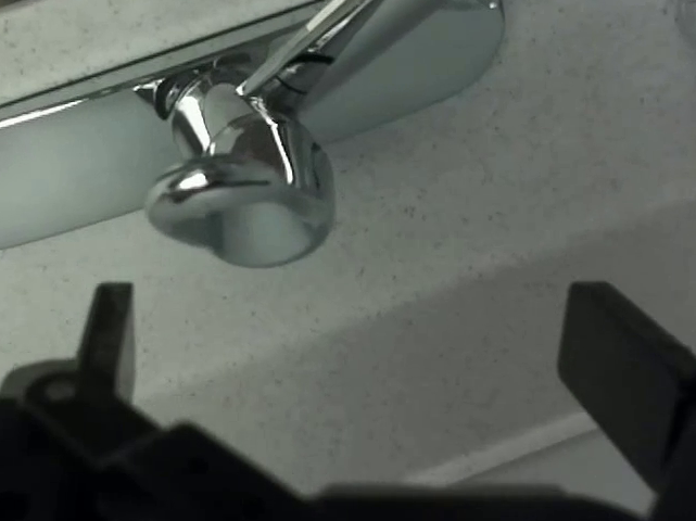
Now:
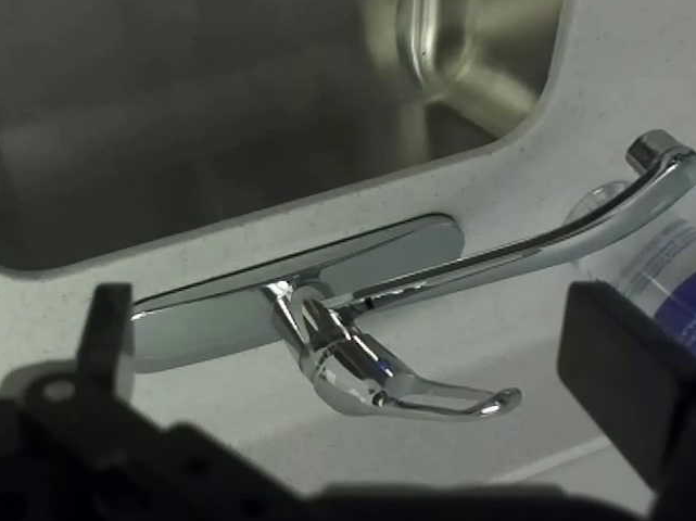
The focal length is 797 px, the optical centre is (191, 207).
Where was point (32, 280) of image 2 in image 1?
out of view
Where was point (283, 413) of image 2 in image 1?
[257, 325]
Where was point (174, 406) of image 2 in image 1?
[70, 312]
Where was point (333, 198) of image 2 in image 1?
out of view
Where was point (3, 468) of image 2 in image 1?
on the gripper
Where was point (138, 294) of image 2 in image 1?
out of view
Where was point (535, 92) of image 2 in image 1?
out of view
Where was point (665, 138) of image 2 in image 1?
out of view
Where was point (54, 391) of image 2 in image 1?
on the gripper
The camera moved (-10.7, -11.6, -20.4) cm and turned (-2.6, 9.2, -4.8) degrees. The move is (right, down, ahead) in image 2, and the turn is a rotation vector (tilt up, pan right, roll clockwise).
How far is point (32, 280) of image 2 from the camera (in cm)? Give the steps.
Match in image 1: out of view, so can't triangulate
Depth by eye: about 46.4 cm
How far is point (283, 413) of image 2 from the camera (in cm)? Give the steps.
Match in image 1: (257, 325)
Lens distortion: small
Corrected for the turn = (257, 325) rotated by (2.6, -9.2, 4.8) degrees = (120, 288)
Shift in x = 120 - 283 = -163 px
Pixels from centre = 120 - 191 = -71 px
Depth = (focal length * move right - pixels from centre * move ahead) / shift = (797 * (-10.7) - (-71) * (-20.4)) / (-163) = (-8527.9 - 1448.4) / (-163) = -9976.3 / (-163) = 61.2 cm
